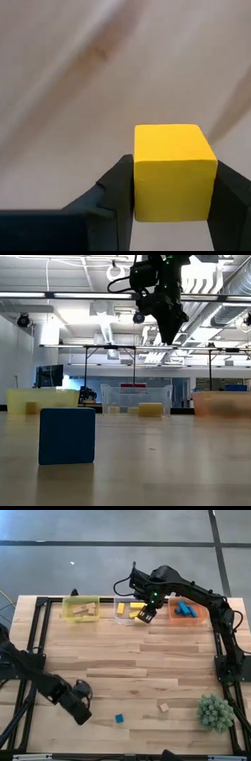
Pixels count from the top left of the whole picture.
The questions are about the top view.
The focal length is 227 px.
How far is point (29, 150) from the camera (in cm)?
12.4
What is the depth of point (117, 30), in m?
0.125
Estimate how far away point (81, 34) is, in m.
0.120
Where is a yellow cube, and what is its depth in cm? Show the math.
Position in the image: (174, 171)
Edge pixels: (134, 173), (216, 173)
Size in pixels = 216 - 134 = 82 px
Real size ~ 3.0 cm
Distance from the camera = focal length * real size / size in pixels = 227 * 3.0 / 82 = 8.3 cm
